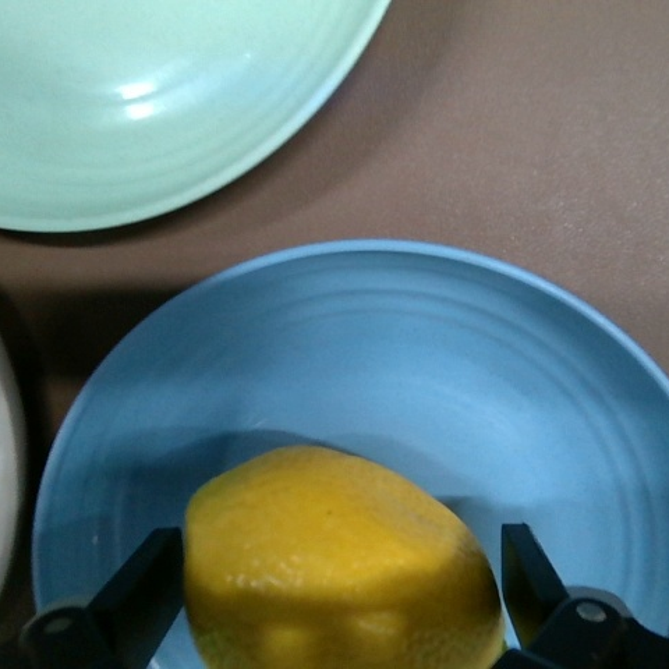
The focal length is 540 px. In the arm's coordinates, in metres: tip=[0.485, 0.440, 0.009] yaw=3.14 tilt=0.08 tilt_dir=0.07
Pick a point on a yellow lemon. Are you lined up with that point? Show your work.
Yellow lemon: pixel (343, 559)
Going straight down, the gripper lands at: (344, 533)
Gap right in the picture ~ 0.007 m
Gap up in the picture ~ 0.017 m (measured in the arm's xy plane; from this camera angle, the point appears below the landing spot)
Picture right, in the arm's axes = (cos(yaw), sin(yaw)) = (cos(3.14), sin(3.14)) = (-1.000, 0.002)
Picture up, in the arm's axes = (-sin(yaw), cos(yaw)) = (-0.002, -1.000)
Move = gap right * picture right + gap up * picture up = 0.007 * (-1.000, 0.002) + 0.017 * (-0.002, -1.000) = (-0.007, -0.017) m
Goal = tip + move = (0.485, 0.440) + (-0.007, -0.017) = (0.478, 0.423) m
Length of the move = sqrt((-0.007)**2 + (-0.017)**2) = 0.018 m
Lined up (within 0.02 m)? 0.018 < 0.02, so yes
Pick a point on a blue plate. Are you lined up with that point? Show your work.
Blue plate: pixel (488, 363)
Going straight down, the gripper lands at: (344, 533)
Gap right in the picture ~ 0.043 m
Gap up in the picture ~ 0.053 m
Picture right, in the arm's axes = (cos(yaw), sin(yaw)) = (cos(3.14), sin(3.14)) = (-1.000, 0.002)
Picture up, in the arm's axes = (-sin(yaw), cos(yaw)) = (-0.002, -1.000)
Move = gap right * picture right + gap up * picture up = 0.043 * (-1.000, 0.002) + 0.053 * (-0.002, -1.000) = (-0.043, -0.053) m
Goal = tip + move = (0.485, 0.440) + (-0.043, -0.053) = (0.442, 0.387) m
Length of the move = sqrt((-0.043)**2 + (-0.053)**2) = 0.068 m
Lined up (within 0.02 m)? 0.068 >= 0.02, so no
